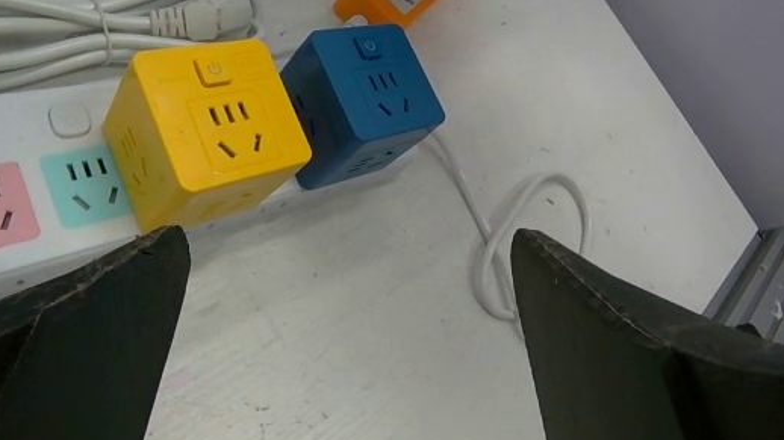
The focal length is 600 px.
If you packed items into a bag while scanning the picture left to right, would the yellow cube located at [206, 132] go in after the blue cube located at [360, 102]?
no
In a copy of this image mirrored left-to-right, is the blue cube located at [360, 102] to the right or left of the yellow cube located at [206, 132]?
left
